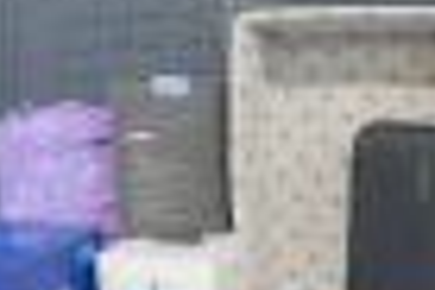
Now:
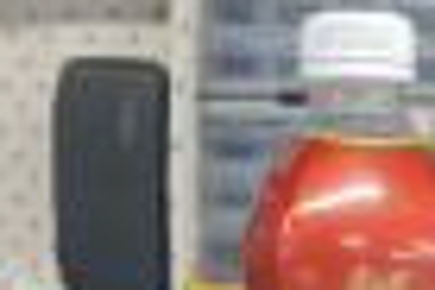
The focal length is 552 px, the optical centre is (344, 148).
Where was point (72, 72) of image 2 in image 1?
[368, 135]
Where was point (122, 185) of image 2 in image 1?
[416, 232]
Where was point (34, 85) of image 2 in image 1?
[316, 137]
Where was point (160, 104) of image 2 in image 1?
out of view
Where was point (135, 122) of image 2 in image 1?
[430, 180]
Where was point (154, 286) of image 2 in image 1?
out of view
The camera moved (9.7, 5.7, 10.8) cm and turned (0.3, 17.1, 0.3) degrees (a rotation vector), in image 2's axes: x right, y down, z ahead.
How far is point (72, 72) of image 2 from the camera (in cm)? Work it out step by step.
Same point in image 1: (368, 135)
Lens distortion: too large to triangulate
Estimated depth ≈ 43.1 cm
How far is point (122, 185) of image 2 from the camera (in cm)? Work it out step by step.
Same point in image 1: (416, 232)
Lens distortion: too large to triangulate
Estimated depth ≈ 44.5 cm
